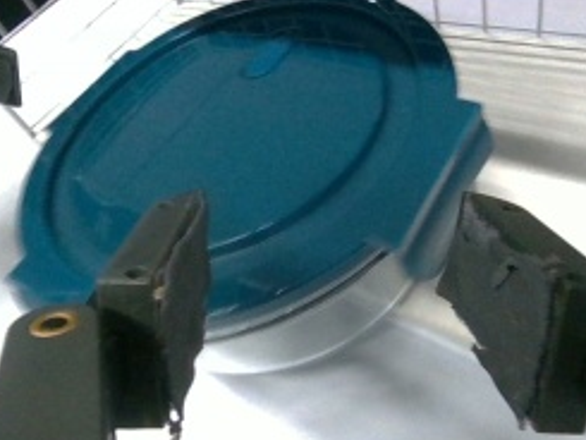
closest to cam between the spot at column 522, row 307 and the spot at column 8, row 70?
the spot at column 522, row 307

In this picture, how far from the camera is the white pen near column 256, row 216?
no white pen in this image

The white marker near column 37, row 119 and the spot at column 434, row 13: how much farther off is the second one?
white marker not visible

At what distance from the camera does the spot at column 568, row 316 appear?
about 6.9 cm

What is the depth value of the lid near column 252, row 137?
about 15.8 cm

